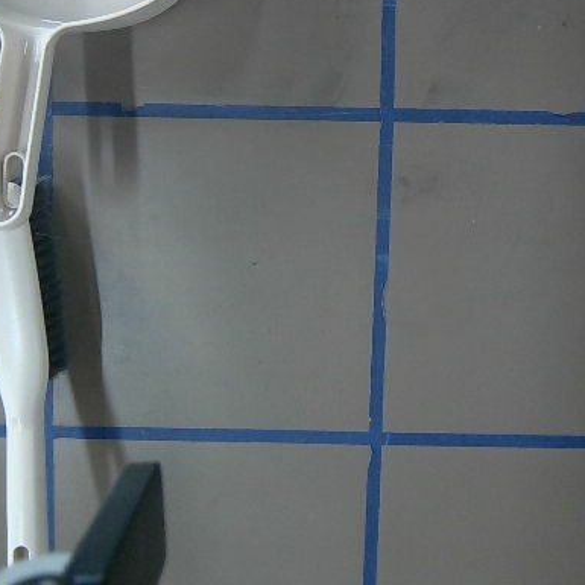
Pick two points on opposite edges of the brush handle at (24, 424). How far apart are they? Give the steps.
Real size ≈ 21.8 cm
Endpoints: (1, 227), (39, 554)
Size in pixels = √((39 − 1)² + (554 − 227)²) = 329 px
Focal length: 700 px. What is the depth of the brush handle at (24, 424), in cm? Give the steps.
Distance from the camera = focal length × real size / size in pixels = 700 × 21.8 / 329 = 46.4 cm
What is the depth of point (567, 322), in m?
0.514
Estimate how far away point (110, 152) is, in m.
0.504
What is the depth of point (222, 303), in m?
0.513
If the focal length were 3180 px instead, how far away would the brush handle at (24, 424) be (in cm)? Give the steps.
Distance from the camera = focal length × real size / size in pixels = 3180 × 21.8 / 329 = 210.7 cm
